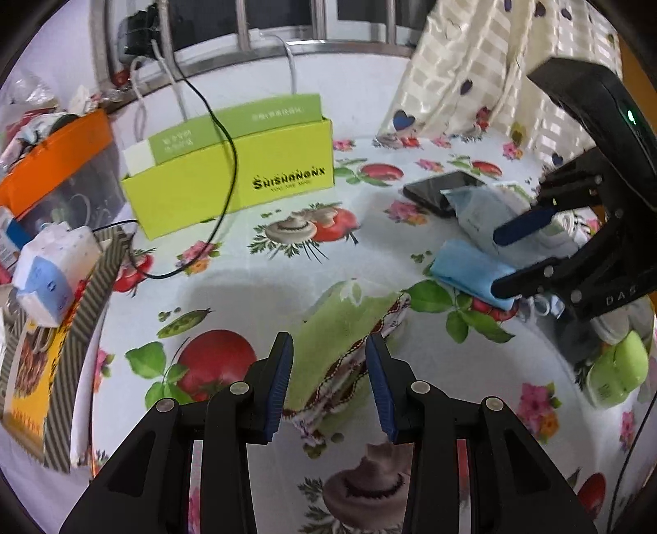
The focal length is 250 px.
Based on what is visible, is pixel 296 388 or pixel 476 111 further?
pixel 476 111

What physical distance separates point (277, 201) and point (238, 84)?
0.848ft

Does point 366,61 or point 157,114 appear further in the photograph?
point 366,61

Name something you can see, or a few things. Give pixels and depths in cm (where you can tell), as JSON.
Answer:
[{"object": "folded green towel", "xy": [349, 329], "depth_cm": 14.8}, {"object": "lime-green open box", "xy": [226, 171], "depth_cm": 26.3}, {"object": "cream heart-print cloth", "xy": [493, 70]}, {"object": "striped tray", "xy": [53, 329]}]

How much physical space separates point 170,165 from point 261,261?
0.159 metres

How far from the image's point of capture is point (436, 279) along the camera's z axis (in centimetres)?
21.5

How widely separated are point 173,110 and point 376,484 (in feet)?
1.857

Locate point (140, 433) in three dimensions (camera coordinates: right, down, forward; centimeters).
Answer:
(-5.6, 4.7, 4.8)

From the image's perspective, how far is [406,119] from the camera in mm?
425

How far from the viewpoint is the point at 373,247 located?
245 mm

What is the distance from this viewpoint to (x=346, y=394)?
12.3 centimetres

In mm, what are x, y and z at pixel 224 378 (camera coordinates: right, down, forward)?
(-73, 73, 161)

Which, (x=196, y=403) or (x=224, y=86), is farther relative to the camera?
(x=224, y=86)

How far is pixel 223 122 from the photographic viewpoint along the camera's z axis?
8.83 inches

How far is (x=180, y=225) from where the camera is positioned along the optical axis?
28.4cm

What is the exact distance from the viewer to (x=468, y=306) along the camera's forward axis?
19.3 centimetres

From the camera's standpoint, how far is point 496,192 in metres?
0.198

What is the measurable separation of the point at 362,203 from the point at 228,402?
27.7 centimetres
